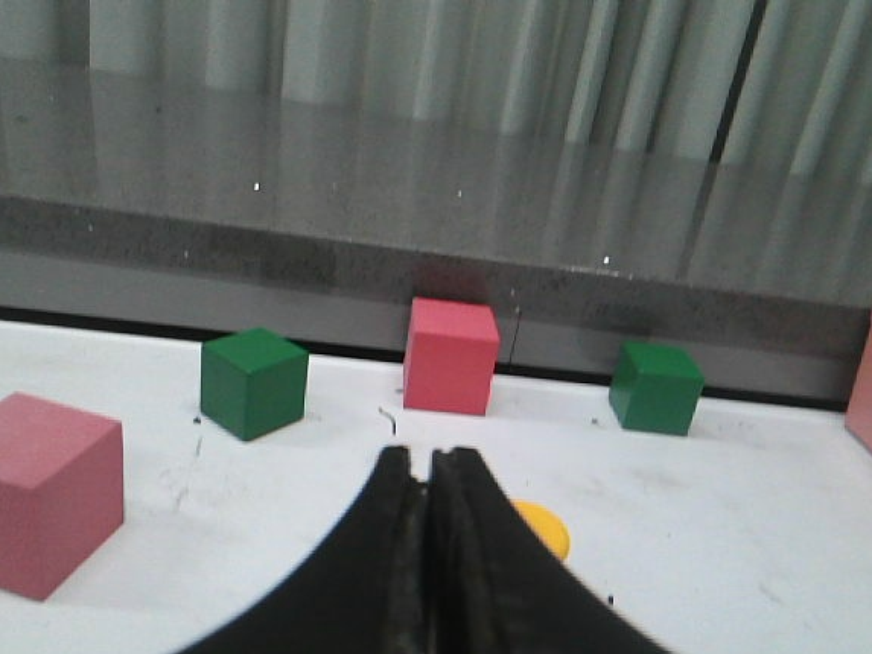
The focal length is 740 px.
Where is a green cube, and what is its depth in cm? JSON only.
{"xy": [251, 371], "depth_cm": 44.6}
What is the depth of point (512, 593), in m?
0.08
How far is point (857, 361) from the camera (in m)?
0.61
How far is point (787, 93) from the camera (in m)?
1.16
